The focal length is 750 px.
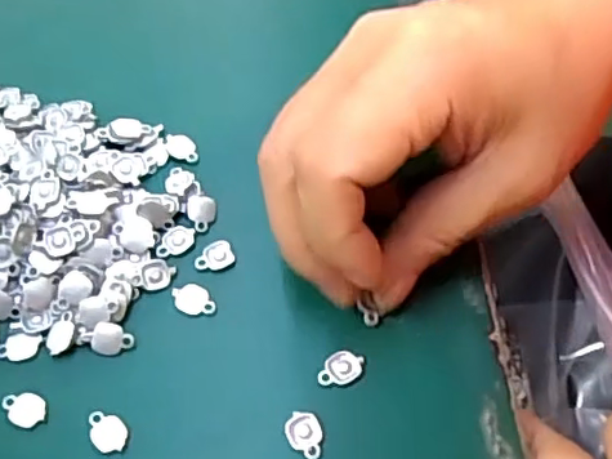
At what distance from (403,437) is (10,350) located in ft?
0.402

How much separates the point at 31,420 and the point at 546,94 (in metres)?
0.173

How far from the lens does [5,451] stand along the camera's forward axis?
0.704 ft

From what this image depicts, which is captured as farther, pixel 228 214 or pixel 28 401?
pixel 228 214

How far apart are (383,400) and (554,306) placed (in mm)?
157

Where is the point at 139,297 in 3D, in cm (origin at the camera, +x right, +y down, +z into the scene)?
(-5.3, 2.2, 23.9)

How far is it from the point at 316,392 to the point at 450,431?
0.040m

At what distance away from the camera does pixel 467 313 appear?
0.238m

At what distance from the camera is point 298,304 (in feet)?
0.778

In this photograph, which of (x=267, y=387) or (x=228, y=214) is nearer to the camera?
(x=267, y=387)

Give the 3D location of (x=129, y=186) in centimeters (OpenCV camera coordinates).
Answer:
(-6.1, -1.5, 25.9)

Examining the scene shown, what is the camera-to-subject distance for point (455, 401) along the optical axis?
22.4 centimetres

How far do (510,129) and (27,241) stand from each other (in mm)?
150

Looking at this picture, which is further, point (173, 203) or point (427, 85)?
point (173, 203)

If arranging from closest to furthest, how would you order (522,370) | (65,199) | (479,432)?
(479,432), (65,199), (522,370)

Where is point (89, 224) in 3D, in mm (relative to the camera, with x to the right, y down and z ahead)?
(-69, -1, 239)

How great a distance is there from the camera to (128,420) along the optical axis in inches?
8.62

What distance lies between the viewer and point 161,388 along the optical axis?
224mm

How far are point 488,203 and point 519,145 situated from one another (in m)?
0.019

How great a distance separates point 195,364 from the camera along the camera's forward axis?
8.99 inches

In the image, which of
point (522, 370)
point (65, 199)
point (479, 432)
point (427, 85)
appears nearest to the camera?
point (427, 85)

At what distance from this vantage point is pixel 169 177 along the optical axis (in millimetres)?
259

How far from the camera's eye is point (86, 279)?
0.770 feet
